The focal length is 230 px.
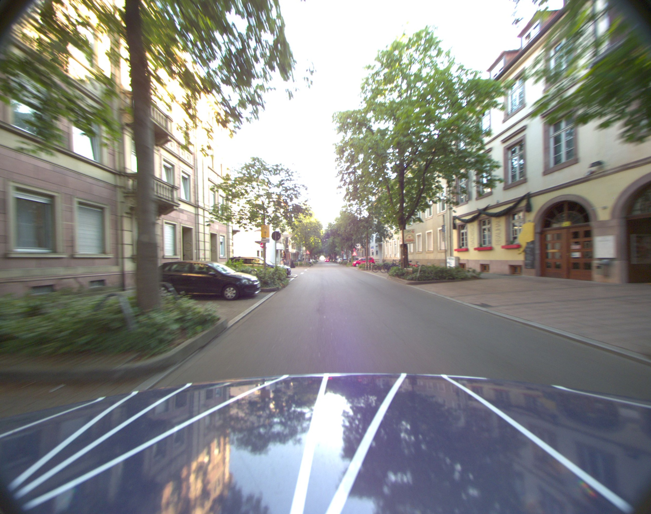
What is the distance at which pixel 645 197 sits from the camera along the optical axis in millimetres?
8744

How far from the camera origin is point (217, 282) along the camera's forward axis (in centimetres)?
822

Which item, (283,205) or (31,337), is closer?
(31,337)

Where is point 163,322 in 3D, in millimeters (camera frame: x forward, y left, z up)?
(4250, 3029, -1160)

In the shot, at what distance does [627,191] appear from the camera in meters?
8.23

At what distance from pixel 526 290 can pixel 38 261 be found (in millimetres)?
16776

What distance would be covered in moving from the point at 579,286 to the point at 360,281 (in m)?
9.86

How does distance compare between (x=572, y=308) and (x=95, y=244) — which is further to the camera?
(x=95, y=244)

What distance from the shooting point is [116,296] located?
926 cm

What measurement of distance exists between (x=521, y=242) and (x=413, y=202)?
643 cm

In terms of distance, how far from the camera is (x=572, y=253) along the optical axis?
10.3 meters

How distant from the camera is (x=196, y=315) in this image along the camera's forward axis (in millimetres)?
4321

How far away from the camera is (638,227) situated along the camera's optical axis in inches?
339

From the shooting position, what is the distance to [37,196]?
7.04 meters

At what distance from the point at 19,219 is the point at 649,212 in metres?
21.8

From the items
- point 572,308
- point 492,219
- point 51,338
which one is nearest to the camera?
point 51,338

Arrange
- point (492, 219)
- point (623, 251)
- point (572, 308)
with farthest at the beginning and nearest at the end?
point (492, 219), point (623, 251), point (572, 308)

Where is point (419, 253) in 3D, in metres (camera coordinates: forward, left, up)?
(26.06, -10.54, 0.64)

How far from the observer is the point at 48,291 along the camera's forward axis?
7226mm

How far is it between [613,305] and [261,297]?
36.7ft

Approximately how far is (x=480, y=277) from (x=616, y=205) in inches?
240

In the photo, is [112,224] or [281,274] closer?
[112,224]

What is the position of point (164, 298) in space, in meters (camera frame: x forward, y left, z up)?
(4.61, 3.27, -0.78)
